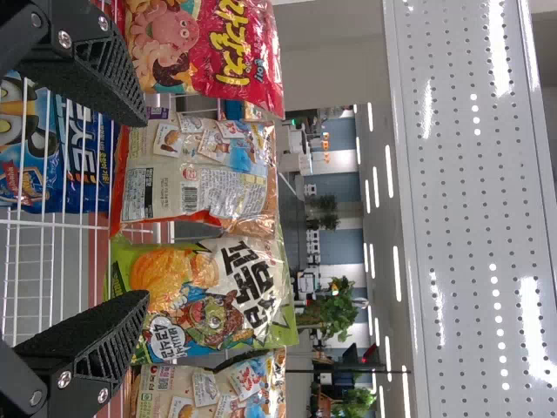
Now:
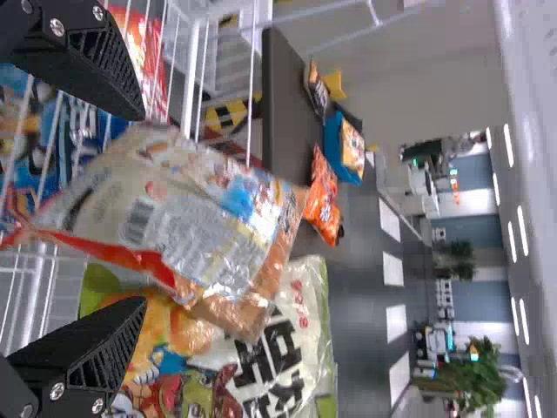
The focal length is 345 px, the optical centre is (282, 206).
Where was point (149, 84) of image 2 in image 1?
hidden
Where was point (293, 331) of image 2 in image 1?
[268, 267]
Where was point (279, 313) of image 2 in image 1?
[259, 257]
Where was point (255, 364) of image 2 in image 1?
[248, 289]
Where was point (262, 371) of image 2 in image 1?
[253, 292]
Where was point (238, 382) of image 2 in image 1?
[239, 300]
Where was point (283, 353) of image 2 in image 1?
[263, 280]
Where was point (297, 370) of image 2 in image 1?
[272, 290]
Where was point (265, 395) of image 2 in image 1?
[256, 306]
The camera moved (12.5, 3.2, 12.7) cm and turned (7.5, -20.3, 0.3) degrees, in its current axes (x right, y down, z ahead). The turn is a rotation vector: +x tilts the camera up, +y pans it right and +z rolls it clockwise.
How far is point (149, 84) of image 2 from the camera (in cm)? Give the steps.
Same point in image 1: hidden, so can't triangulate
Depth by eye ~ 40.4 cm
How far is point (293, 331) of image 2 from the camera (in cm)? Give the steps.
Same point in image 1: (268, 267)
Lens distortion: small
With the camera's turn undone = (268, 267) rotated by (-7.5, 20.3, -0.3) degrees = (396, 320)
Disparity in x = 396 - 293 = 103 px
Pixels from centre = 396 - 282 = 114 px
Depth = (focal length * move right - pixels from centre * move ahead) / disparity = (345 * 12.5 - 114 * 12.7) / 103 = (4312.5 - 1447.8) / 103 = 2864.7 / 103 = 27.8 cm
